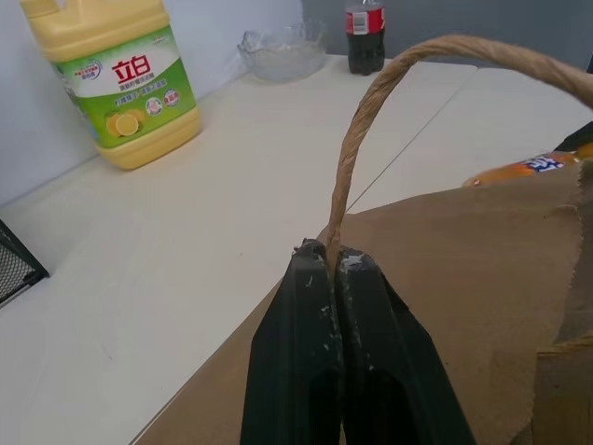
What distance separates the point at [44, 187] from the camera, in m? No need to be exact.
0.50 m.
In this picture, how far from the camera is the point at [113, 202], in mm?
447 mm.
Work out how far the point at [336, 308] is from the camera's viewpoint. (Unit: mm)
69 mm.
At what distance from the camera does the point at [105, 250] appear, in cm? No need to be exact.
38 cm.
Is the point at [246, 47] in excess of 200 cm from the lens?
No.
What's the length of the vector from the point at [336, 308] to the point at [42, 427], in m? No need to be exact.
0.28 m.
